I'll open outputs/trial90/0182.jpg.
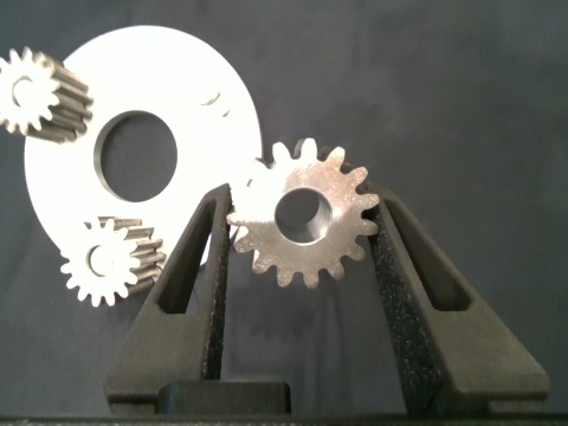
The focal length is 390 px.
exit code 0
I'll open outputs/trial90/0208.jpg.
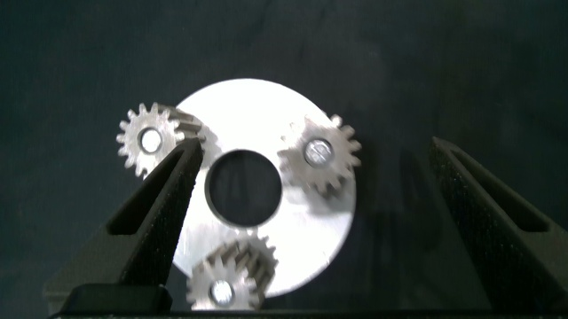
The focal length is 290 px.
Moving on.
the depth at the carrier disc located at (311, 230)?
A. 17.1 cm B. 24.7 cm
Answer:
A.
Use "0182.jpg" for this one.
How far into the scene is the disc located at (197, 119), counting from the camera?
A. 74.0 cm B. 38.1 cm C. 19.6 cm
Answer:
C.
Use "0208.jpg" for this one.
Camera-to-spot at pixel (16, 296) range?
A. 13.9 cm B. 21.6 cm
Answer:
B.
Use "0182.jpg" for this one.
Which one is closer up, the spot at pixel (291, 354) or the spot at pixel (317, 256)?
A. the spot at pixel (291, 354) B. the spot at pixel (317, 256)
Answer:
B.
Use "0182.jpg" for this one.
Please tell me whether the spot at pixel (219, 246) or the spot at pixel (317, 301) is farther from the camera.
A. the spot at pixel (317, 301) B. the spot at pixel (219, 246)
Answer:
A.
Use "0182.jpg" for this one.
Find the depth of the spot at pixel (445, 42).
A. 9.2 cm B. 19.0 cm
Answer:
B.
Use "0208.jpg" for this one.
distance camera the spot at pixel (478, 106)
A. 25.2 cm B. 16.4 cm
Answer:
B.
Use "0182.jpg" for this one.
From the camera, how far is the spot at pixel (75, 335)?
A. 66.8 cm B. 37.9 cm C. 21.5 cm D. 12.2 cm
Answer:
C.
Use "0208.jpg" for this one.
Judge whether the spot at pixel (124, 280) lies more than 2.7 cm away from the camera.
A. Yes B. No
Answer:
A.
